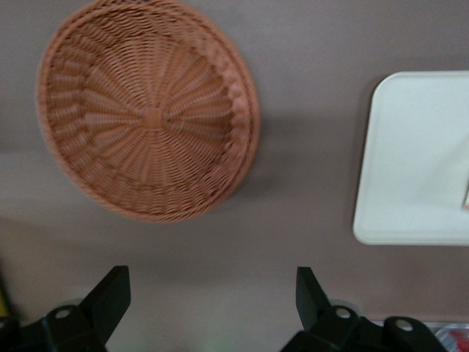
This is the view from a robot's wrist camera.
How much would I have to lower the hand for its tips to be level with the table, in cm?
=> To bring its tips level with the table, the hand must descend 28.3 centimetres.
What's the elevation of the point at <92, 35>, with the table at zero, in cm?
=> Relative to the table, the height of the point at <92, 35> is 3.0 centimetres.
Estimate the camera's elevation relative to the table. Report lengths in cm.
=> The lens's height over the table is 41.5 centimetres.
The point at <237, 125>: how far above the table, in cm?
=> The point at <237, 125> is 2.3 centimetres above the table.
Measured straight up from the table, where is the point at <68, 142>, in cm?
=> Relative to the table, the height of the point at <68, 142> is 3.3 centimetres.
